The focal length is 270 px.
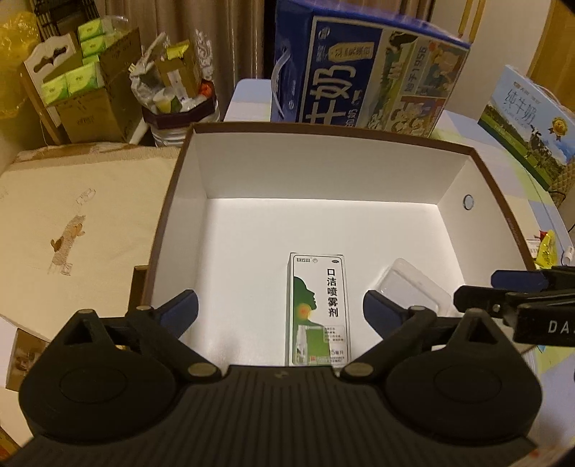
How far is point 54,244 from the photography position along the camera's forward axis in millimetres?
584

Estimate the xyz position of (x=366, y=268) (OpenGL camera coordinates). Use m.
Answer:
(0.098, -0.047, -0.297)

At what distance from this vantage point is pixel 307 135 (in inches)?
10.26

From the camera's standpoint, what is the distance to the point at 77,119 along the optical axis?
73.5 cm

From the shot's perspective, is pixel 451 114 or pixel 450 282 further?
pixel 451 114

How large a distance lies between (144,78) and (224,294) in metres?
0.90

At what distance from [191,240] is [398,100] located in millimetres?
330

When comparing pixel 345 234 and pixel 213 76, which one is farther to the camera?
pixel 213 76

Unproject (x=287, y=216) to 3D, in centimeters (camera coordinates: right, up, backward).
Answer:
(0.8, 1.4, -33.0)

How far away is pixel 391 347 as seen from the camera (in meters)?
0.07

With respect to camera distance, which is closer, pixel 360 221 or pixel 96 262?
pixel 360 221

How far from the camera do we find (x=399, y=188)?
13.01 inches

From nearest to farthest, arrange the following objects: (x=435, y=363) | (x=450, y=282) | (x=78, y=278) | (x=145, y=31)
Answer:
(x=435, y=363)
(x=450, y=282)
(x=78, y=278)
(x=145, y=31)

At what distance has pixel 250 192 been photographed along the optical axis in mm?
331

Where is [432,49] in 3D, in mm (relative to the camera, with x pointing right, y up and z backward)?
(203, 239, -256)

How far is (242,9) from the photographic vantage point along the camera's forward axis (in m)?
1.00

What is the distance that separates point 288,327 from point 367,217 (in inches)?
7.17

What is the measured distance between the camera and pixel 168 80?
800mm

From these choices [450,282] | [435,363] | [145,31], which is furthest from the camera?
[145,31]

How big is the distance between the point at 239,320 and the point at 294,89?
26.3 cm

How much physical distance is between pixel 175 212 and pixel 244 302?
11.7 centimetres

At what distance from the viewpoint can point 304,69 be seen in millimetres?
252

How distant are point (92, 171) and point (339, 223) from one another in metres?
0.86
